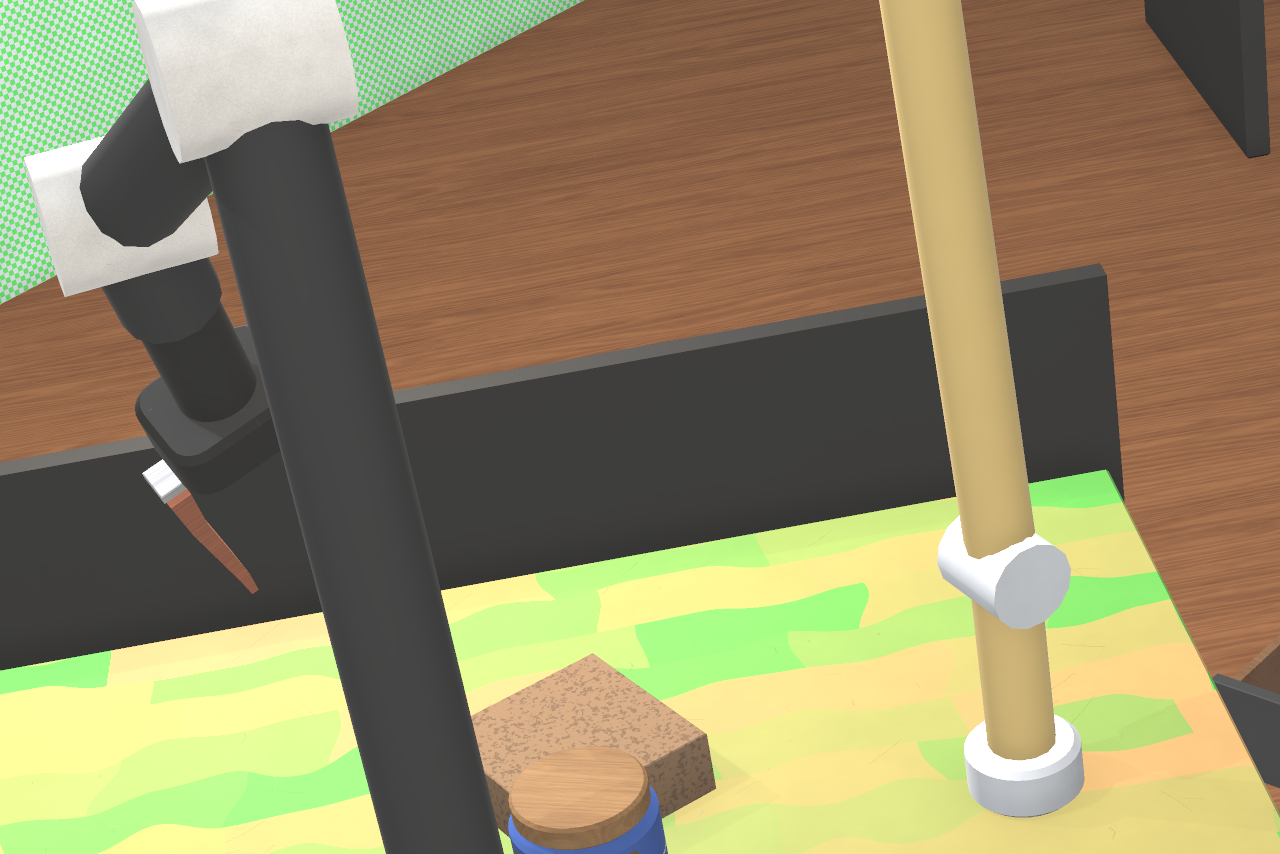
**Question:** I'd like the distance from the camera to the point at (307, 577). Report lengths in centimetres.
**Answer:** about 198 cm

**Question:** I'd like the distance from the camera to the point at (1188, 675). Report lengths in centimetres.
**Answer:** about 177 cm

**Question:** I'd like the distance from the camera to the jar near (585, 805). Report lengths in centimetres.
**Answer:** about 150 cm

